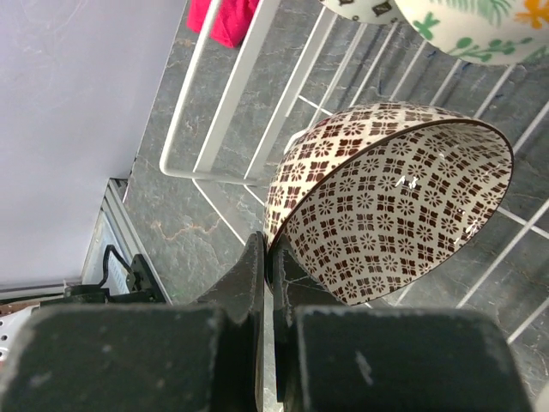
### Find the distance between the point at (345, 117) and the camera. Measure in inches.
Estimated at 4.9 in.

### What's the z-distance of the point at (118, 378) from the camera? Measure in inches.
1.2 in or so.

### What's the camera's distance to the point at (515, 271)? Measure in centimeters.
Roughly 20.2 cm.

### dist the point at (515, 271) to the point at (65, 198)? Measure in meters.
They're about 0.735 m apart.

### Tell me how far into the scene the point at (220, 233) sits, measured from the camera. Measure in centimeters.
The point at (220, 233) sits about 41.4 cm away.

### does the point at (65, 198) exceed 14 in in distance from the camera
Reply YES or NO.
YES

